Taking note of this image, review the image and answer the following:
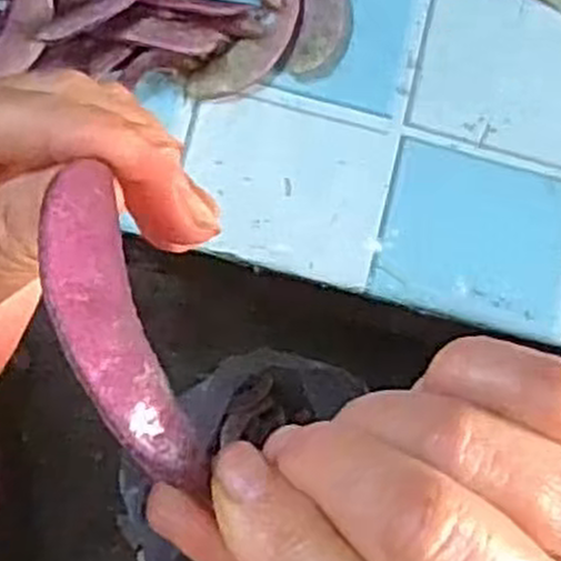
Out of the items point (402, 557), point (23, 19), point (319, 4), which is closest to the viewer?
point (402, 557)

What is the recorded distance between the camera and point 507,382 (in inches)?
6.41

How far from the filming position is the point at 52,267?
159mm

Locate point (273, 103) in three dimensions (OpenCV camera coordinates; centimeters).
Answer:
(-0.3, -8.6, 42.3)

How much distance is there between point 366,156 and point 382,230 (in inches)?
1.47

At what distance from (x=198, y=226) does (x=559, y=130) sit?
292mm

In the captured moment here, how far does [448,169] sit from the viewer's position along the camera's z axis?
426 millimetres

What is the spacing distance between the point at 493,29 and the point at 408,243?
0.400 ft

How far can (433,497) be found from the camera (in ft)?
0.48

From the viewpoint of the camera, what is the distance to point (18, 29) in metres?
0.39

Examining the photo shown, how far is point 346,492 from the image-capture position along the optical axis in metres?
0.16

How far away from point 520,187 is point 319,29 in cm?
12.5

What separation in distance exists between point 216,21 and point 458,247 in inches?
6.21

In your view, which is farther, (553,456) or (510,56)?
(510,56)

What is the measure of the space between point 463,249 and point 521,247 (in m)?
0.03

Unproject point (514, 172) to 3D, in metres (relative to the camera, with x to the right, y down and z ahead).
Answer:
(0.115, -0.053, 0.431)

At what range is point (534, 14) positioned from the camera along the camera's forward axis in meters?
0.45

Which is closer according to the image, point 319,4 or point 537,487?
point 537,487

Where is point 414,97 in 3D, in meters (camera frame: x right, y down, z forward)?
(0.066, -0.090, 0.430)

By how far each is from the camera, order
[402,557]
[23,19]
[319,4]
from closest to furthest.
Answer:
[402,557] → [23,19] → [319,4]

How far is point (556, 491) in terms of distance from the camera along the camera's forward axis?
0.16 meters

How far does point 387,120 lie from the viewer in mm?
427

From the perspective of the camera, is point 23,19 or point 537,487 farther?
point 23,19
